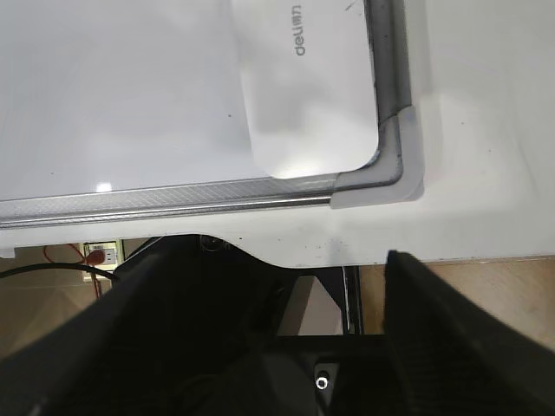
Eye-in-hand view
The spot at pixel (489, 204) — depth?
roughly 22.7 cm
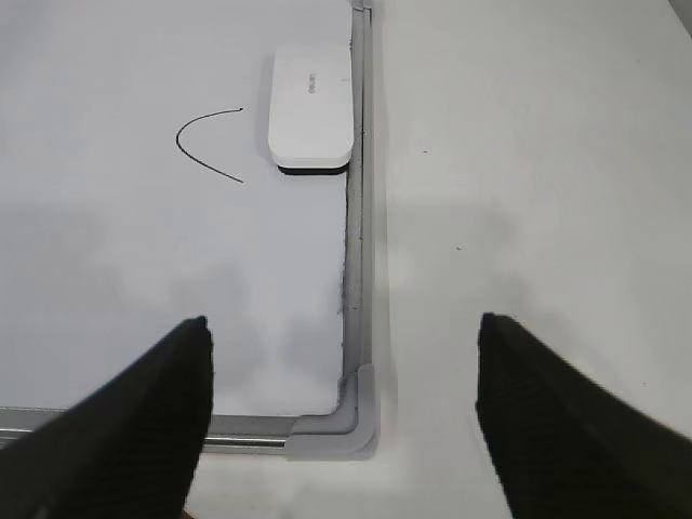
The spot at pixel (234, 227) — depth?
roughly 36.2 cm
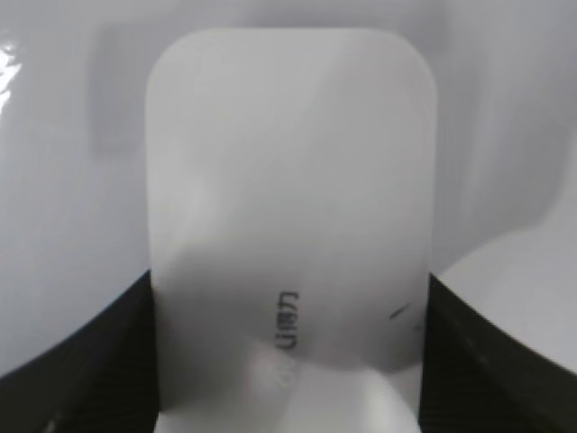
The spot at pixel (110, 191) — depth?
roughly 12.6 cm
